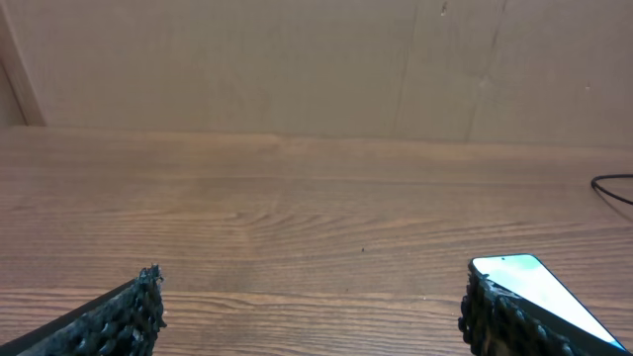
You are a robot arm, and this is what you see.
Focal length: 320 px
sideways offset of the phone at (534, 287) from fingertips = Right: 20.9 centimetres
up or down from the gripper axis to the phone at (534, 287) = Down
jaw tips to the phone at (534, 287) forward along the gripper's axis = 15.8 centimetres
